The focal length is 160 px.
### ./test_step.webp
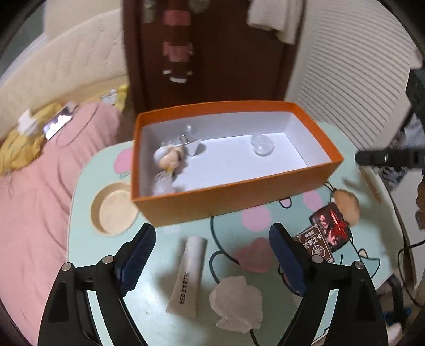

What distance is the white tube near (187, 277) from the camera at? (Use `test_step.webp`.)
I'd say 13.7 centimetres.
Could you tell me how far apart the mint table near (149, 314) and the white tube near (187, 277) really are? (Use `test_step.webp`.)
Estimated: 6.1 centimetres.
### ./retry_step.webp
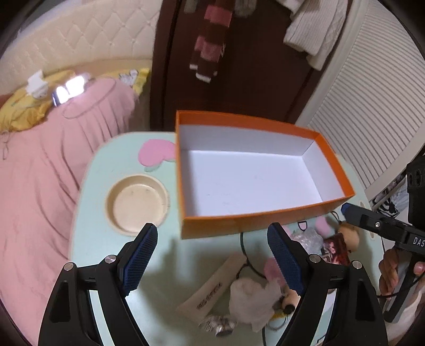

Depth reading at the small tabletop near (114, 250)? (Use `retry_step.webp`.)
Its depth is about 13.7 centimetres.
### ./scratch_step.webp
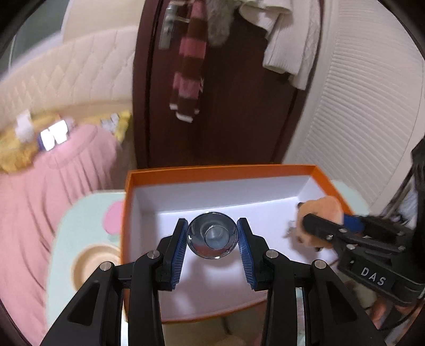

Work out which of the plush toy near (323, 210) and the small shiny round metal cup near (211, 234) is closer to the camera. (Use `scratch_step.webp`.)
The small shiny round metal cup is closest.
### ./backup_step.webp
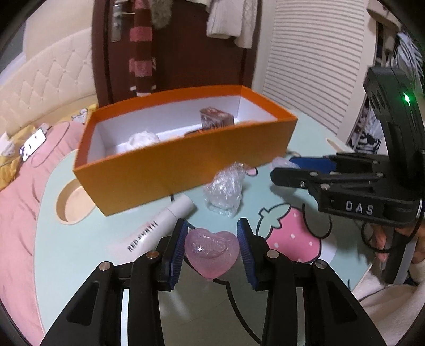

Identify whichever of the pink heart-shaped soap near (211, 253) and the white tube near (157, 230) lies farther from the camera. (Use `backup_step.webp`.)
I think the white tube.
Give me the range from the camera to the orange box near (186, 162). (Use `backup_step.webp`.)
14.0 centimetres, roughly.
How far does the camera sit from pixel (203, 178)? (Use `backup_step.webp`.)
Looks like 16.7 centimetres.
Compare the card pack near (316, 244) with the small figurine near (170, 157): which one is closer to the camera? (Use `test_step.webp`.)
The card pack is the nearer one.
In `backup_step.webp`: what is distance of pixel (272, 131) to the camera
It's roughly 16.2 centimetres from the lens.
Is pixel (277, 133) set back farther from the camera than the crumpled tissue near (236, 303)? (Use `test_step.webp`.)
yes
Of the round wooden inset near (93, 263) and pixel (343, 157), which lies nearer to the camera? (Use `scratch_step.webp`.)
It looks like the round wooden inset near (93, 263) is nearer.
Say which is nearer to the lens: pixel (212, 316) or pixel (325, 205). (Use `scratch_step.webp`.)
pixel (212, 316)
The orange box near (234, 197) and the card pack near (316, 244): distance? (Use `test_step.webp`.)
I get 10.8 centimetres.
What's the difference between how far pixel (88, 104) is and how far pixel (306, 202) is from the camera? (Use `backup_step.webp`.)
By about 36.4 centimetres.
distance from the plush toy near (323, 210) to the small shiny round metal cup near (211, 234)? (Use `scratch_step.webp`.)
I'd say 10.7 centimetres.
